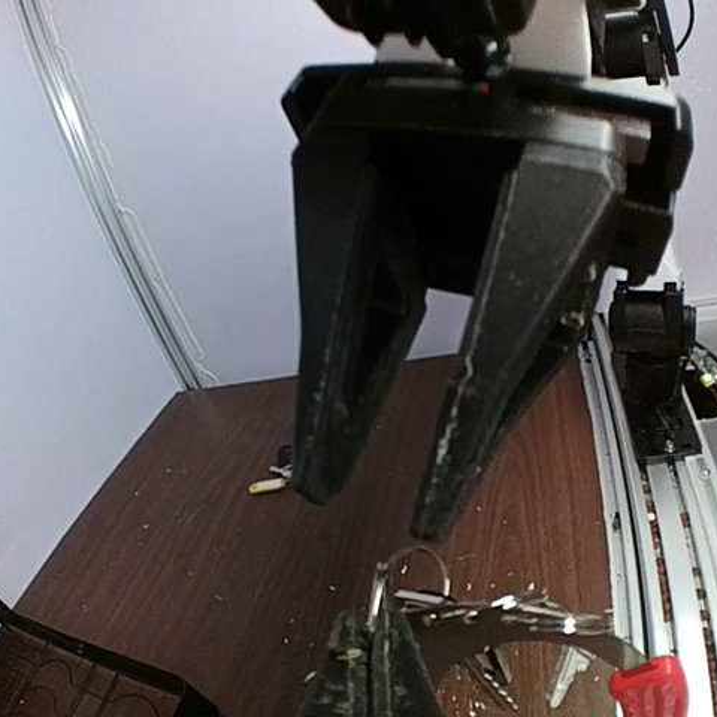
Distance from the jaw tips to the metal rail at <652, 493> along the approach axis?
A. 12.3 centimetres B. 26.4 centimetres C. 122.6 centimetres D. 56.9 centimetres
B. 26.4 centimetres
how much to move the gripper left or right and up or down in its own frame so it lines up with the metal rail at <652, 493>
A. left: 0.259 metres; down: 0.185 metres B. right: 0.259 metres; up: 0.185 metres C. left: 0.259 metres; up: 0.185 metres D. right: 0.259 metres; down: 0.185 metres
D. right: 0.259 metres; down: 0.185 metres
